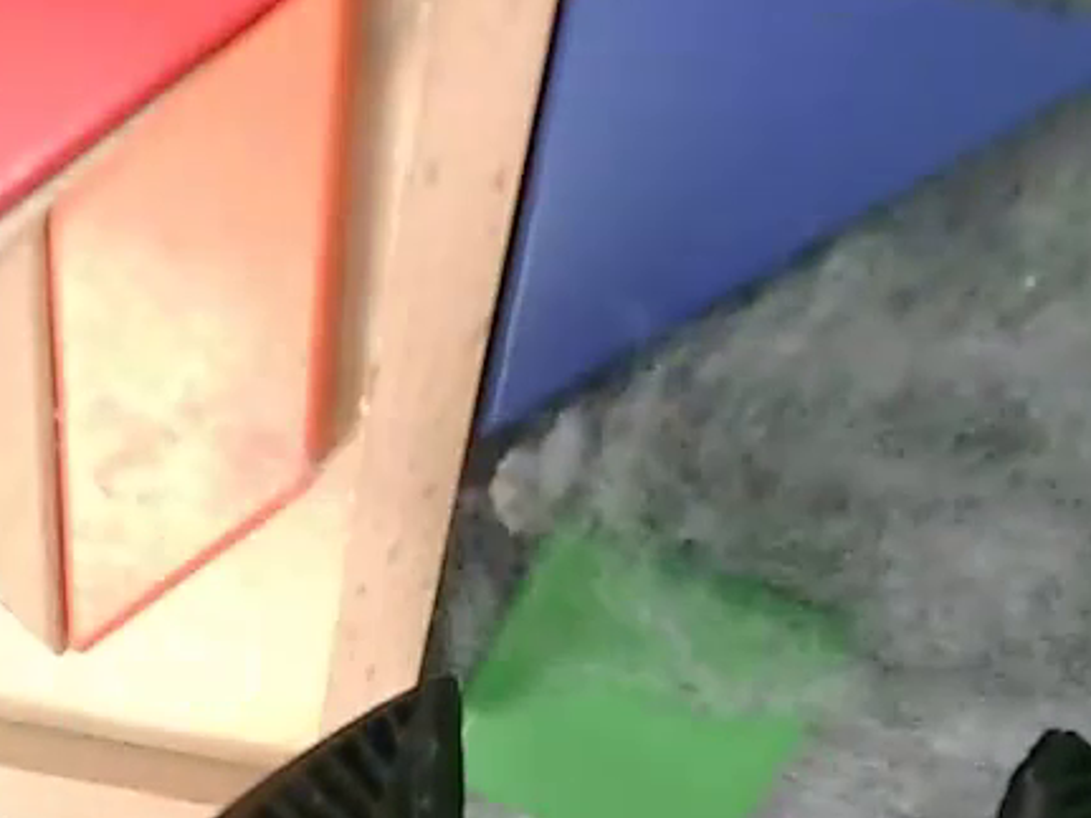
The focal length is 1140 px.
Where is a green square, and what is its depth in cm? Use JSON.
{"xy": [646, 705], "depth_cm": 13.0}
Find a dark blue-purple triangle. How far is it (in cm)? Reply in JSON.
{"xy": [758, 110], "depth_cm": 10.1}
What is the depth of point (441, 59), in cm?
9.8
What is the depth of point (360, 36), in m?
0.100
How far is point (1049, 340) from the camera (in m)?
0.117
